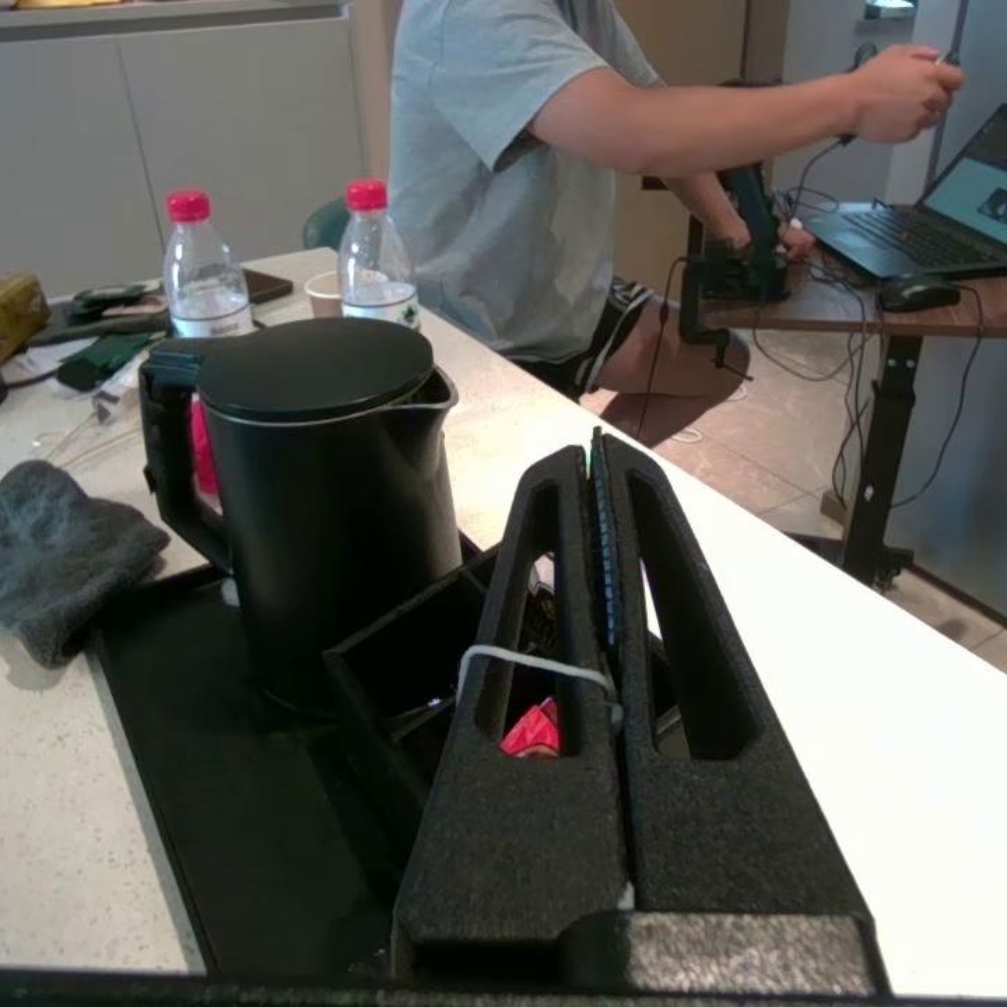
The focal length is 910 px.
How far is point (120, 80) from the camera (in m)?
1.892
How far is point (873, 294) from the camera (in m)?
1.192
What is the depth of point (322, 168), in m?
2.178
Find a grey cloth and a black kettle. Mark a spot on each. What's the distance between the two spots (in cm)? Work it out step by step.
Grey cloth: at (69, 550), depth ~ 60.8 cm
Black kettle: at (329, 396), depth ~ 41.8 cm
Difference across the image ~ 23.1 cm
Depth difference = 60.8 - 41.8 = 19.0 cm
Distance = sqrt(difference across the image**2 + depth difference**2) = sqrt(23.1**2 + 19.0**2) = 29.9 cm
